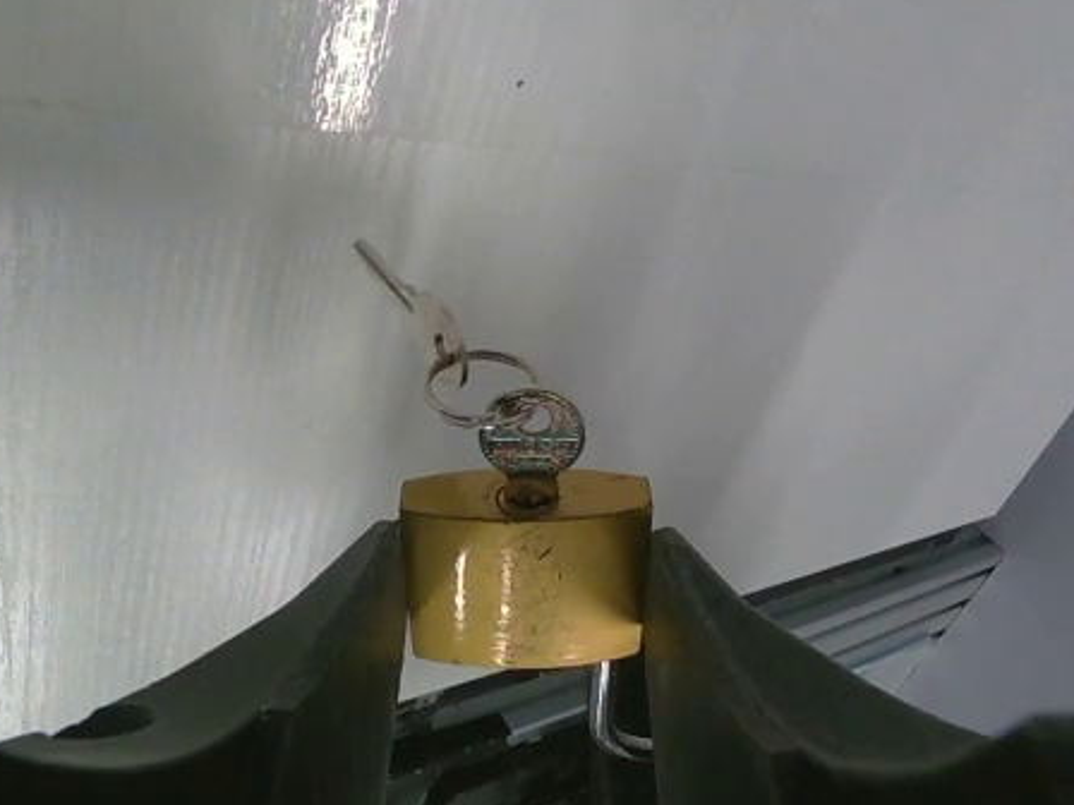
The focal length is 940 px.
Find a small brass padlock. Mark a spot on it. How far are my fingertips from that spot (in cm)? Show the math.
Where the fingertips would meet: pixel (522, 539), depth ~ 14.9 cm
Small brass padlock: pixel (526, 552), depth ~ 13.1 cm
Forward = object depth - fingertip depth = 13.1 - 14.9 = -1.8 cm
Right of the fingertips ~ 0.1 cm
Down from the fingertips ~ 0.0 cm
Distance = sqrt(forward**2 + right**2 + down**2) = sqrt((-1.8)**2 + 0.1**2 + 0.0**2) = 1.8 cm
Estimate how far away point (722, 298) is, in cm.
26.1
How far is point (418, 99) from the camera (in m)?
0.17
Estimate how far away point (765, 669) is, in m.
0.09
